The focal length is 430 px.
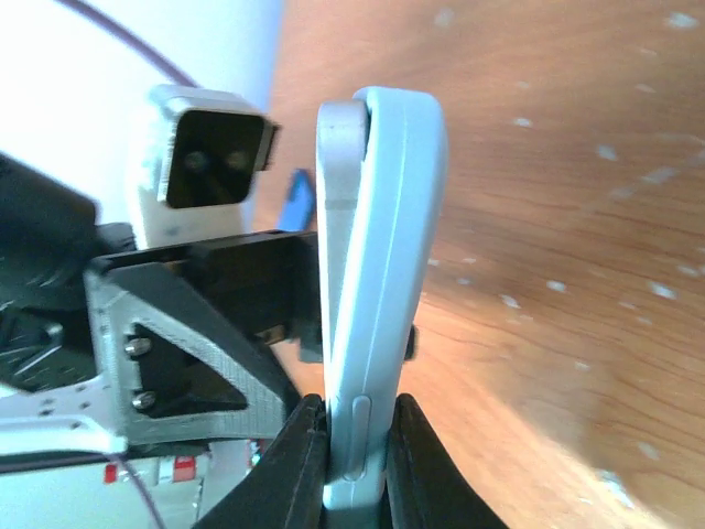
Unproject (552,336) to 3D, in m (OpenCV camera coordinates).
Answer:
(0.084, 0.031, 0.180)

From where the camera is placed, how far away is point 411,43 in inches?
11.74

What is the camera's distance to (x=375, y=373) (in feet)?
0.222

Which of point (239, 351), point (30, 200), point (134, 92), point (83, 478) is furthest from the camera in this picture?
point (83, 478)

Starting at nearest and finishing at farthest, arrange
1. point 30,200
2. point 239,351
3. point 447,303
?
point 239,351
point 30,200
point 447,303

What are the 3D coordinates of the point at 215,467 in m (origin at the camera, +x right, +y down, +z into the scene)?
(-0.244, 0.366, 0.763)

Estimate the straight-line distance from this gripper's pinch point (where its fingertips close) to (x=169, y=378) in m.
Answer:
0.094

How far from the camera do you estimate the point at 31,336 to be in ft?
0.768

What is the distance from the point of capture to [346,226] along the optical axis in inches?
2.48

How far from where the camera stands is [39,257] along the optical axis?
0.663 feet

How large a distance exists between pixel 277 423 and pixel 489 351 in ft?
0.401

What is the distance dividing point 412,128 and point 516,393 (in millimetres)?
170

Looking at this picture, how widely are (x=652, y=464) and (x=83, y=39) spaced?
0.758m

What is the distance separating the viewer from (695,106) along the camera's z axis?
0.456 ft

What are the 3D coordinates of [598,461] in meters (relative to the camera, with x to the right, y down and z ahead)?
(0.091, 0.073, 0.157)

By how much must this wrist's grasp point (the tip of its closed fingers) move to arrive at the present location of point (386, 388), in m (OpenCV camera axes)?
(0.004, -0.012, -0.027)

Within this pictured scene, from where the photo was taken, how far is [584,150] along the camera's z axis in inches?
6.81

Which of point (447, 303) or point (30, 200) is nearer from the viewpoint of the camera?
point (30, 200)

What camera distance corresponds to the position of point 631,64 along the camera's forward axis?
158 mm

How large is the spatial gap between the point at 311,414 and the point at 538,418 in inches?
5.55

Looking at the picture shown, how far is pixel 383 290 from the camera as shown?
63mm

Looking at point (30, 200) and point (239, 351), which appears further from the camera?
point (30, 200)

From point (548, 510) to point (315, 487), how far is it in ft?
0.512

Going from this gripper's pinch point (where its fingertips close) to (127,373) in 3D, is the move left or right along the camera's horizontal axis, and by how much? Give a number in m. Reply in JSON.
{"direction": "left", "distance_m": 0.082}

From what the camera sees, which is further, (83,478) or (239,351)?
(83,478)

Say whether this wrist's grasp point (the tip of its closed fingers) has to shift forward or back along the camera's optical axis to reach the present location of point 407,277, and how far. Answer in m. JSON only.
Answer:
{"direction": "back", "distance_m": 0.033}

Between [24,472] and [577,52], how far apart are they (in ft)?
2.915
